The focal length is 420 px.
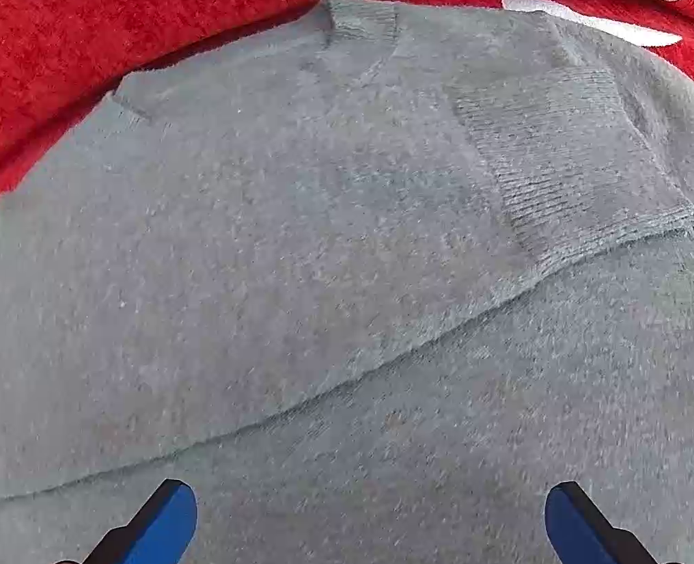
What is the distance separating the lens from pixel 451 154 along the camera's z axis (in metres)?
0.151

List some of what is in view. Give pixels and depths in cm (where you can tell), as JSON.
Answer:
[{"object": "red cloth", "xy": [23, 18]}, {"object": "ribbed cuff", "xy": [563, 163], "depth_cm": 14.3}, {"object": "small grey knit sweater", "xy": [337, 277], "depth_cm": 14.2}]

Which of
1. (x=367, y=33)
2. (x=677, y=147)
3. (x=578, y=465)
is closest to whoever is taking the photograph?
(x=578, y=465)

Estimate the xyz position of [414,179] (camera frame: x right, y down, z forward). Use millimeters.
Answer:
(24, -38, 150)

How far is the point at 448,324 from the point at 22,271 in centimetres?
20.4

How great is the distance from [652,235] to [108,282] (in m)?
0.216

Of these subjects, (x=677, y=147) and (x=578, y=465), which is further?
(x=677, y=147)

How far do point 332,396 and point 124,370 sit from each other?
8.4cm

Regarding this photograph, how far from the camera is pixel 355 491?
117mm

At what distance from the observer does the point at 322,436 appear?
0.125 m

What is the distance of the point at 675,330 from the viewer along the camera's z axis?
115 mm

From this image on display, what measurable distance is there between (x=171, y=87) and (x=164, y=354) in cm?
14.0

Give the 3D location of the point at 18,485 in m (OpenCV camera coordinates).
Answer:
(-0.153, 0.082, 0.132)

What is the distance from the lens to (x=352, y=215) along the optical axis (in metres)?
0.149

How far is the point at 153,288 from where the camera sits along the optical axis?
15.4cm

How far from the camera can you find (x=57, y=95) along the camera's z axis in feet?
0.623

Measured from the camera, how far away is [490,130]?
15.2cm

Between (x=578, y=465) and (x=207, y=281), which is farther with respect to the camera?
(x=207, y=281)
